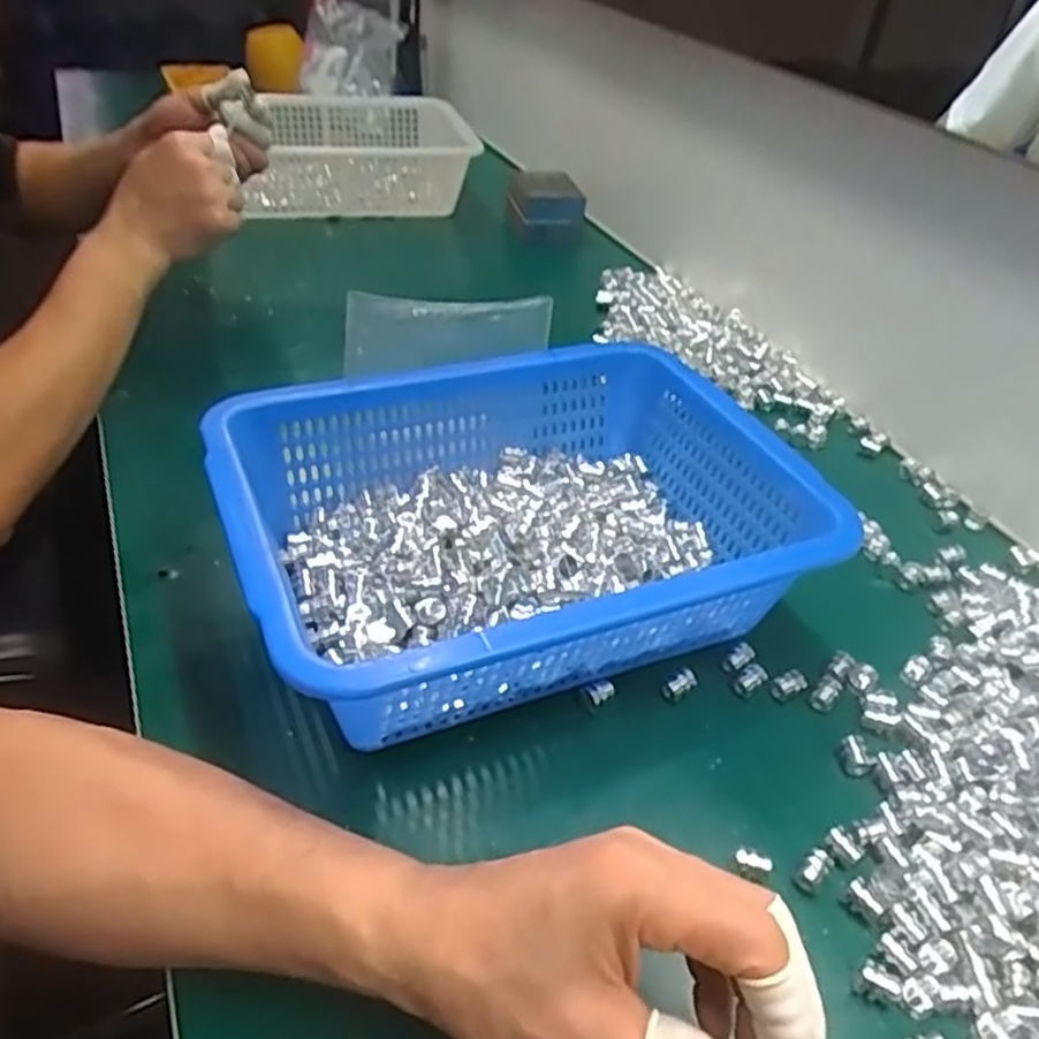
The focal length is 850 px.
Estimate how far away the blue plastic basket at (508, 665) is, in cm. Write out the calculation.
Edges: (270, 662), (833, 487)
True size ≈ 33.0 cm
Size in pixels = √((833 - 270)² + (662 - 487)²) = 590 px
Distance = focal length × true size / size in pixels = 850 × 33.0 / 590 = 47.5 cm
